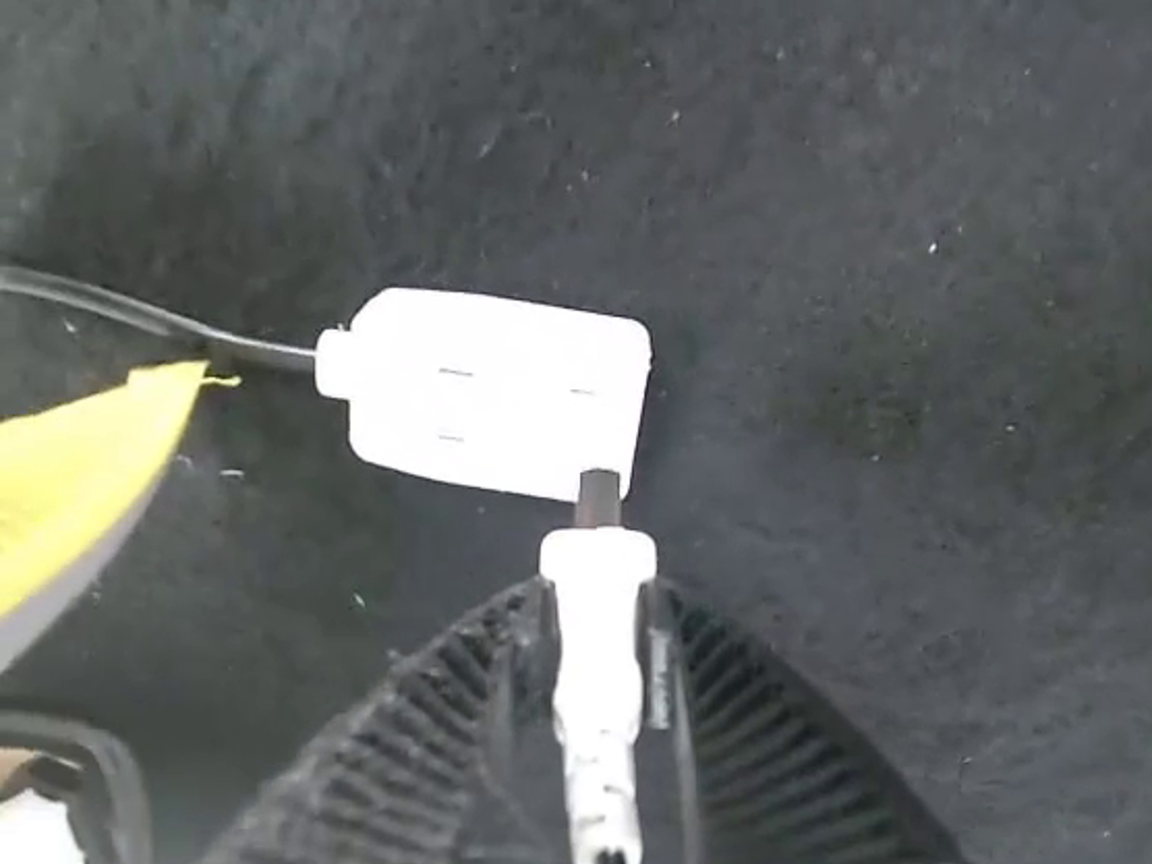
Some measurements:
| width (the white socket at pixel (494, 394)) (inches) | 1.3 |
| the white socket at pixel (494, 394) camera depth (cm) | 15.8 |
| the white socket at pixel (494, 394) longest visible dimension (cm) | 5.7 |
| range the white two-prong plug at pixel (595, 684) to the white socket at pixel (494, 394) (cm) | 5.7 |
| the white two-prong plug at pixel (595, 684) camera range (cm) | 12.5 |
